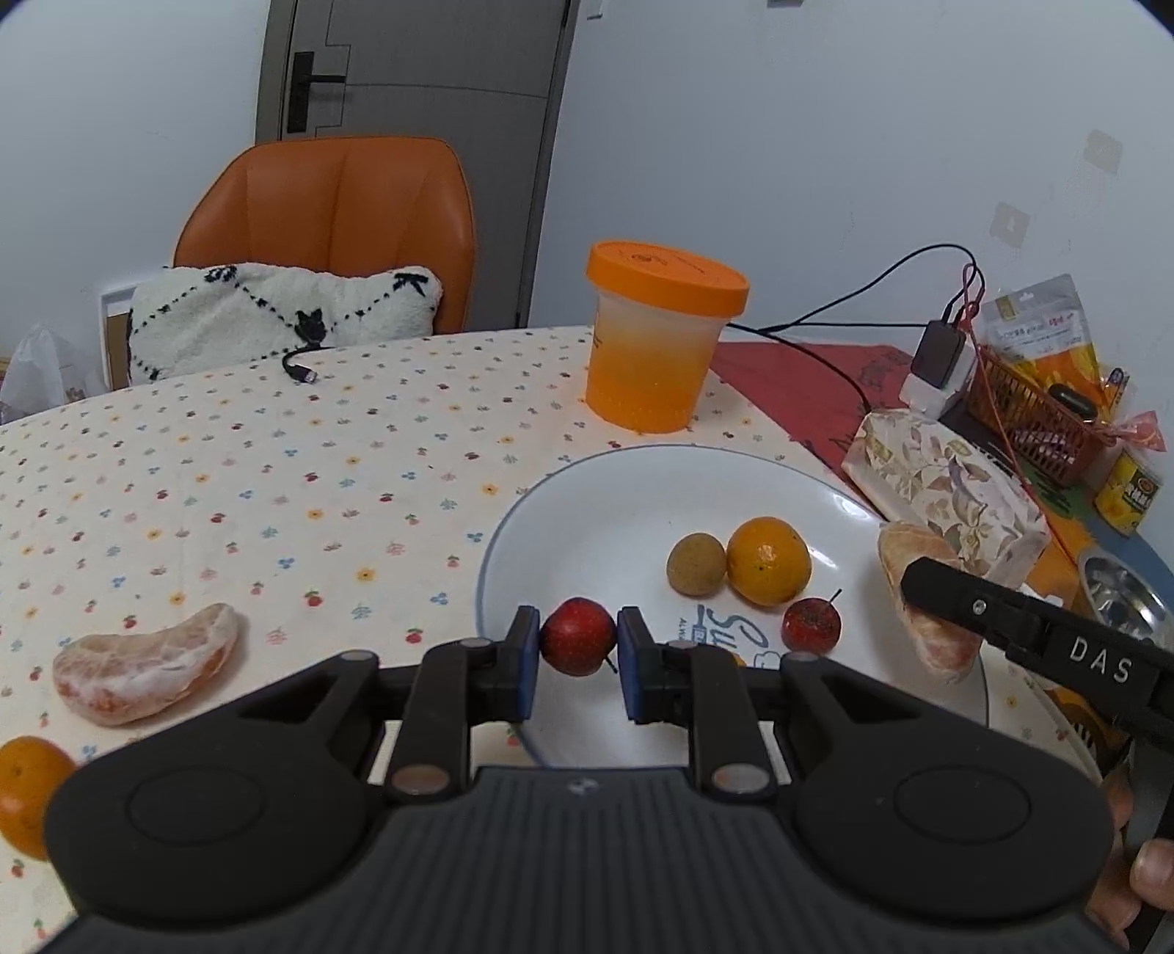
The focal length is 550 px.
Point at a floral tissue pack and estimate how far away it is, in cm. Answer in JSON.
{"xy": [946, 478], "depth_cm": 27.0}
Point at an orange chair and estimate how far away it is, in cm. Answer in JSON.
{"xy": [329, 221], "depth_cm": 68.7}
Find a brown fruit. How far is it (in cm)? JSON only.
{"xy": [695, 563], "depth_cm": 22.0}
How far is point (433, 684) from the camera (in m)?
0.086
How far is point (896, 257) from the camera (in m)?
0.692
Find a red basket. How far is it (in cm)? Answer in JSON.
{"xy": [1034, 411], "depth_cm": 45.4}
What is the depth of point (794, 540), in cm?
21.9
